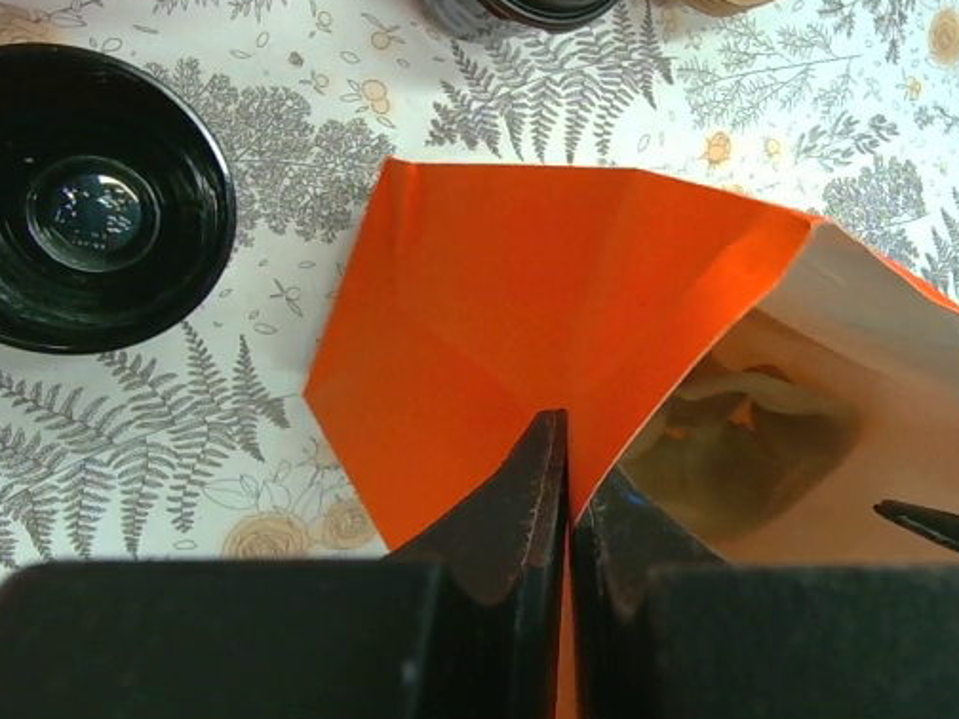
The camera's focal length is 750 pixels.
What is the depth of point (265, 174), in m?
0.339
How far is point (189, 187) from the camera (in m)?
0.255
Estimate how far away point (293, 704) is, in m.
0.030
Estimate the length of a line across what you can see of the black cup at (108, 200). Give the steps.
Real size ≈ 8.7 cm
Opposite edges: (108, 56), (108, 350)
Size in pixels = 350 - 56 = 294 px
